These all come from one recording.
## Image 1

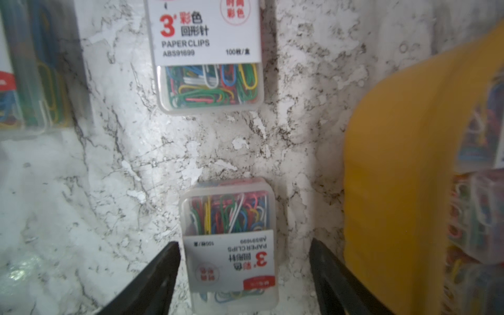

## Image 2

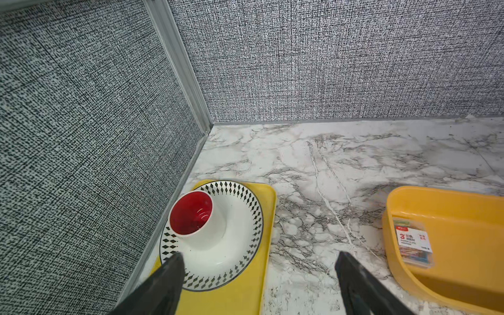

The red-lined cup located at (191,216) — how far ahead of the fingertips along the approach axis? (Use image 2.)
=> Roughly 0.197 meters ahead of the tips.
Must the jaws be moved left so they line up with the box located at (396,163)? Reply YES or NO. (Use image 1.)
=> NO
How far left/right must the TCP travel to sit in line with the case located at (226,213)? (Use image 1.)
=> That's 0.010 meters to the left.
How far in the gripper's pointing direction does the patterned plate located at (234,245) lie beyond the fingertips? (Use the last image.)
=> Approximately 0.169 meters.
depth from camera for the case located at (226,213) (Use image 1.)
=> About 0.092 meters.
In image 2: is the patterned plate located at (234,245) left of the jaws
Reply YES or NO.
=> YES
